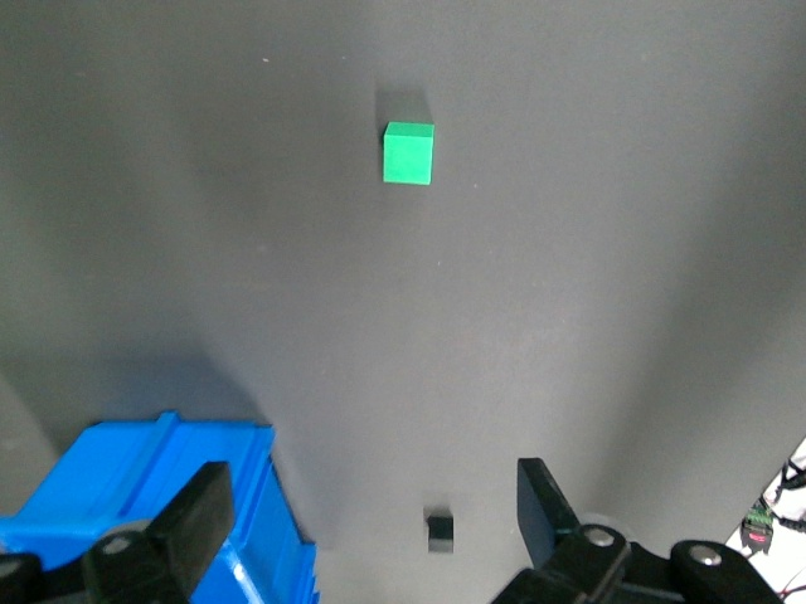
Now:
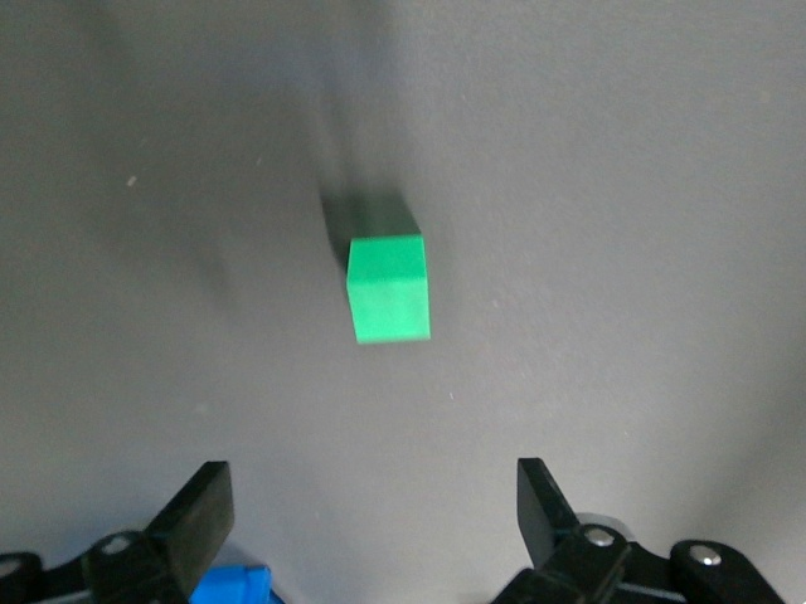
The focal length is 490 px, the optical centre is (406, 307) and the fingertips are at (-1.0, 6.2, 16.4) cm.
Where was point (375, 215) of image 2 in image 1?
[407, 106]
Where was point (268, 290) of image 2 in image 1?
[330, 151]
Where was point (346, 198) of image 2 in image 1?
[390, 91]
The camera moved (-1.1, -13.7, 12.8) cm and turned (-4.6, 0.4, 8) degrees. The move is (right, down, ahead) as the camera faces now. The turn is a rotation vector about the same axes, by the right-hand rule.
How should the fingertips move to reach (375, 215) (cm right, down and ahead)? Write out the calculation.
In image 1: (407, 106)
Lens distortion: small
Corrected for the turn = (407, 106) rotated by (4.6, -0.4, -8) degrees = (372, 61)
Shift in y = 61 - 215 = -154 px
Pixels from centre = 61 - 307 = -246 px
Depth = (focal length * move down - pixels from centre * move ahead) / shift = (490 * (-13.7) - (-246) * 12.8) / (-154) = (-6713 - (-3148.8)) / (-154) = -3564.2 / (-154) = 23.1 cm
Right of the camera = (x - centre x) * depth / focal length = (375 - 406) * 23.1 / 490 = -1.5 cm
Down from the camera = (y - centre y) * depth / focal length = (215 - 307) * 23.1 / 490 = -4.3 cm
Offset = (right, down, depth) - fingertips = (-1.5, -4.3, 23.1) - (-1.0, 6.2, 16.4) = (-0.5, -10.5, 6.7) cm
Between the fingers? no
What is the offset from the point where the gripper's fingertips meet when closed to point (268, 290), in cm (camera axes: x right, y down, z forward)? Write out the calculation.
In image 1: (330, 151)
Lens distortion: small
Corrected for the turn = (330, 151) rotated by (4.6, -0.4, -8) degrees = (300, 119)
Shift in y = 119 - 290 = -171 px
Pixels from centre = 119 - 307 = -188 px
Depth = (focal length * move down - pixels from centre * move ahead) / shift = (490 * (-13.7) - (-188) * 12.8) / (-171) = (-6713 - (-2406.4)) / (-171) = -4306.6 / (-171) = 25.2 cm
Right of the camera = (x - centre x) * depth / focal length = (268 - 406) * 25.2 / 490 = -7.1 cm
Down from the camera = (y - centre y) * depth / focal length = (290 - 307) * 25.2 / 490 = -0.9 cm
Offset = (right, down, depth) - fingertips = (-7.1, -0.9, 25.2) - (-1.0, 6.2, 16.4) = (-6.1, -7.1, 8.8) cm
Between the fingers? no
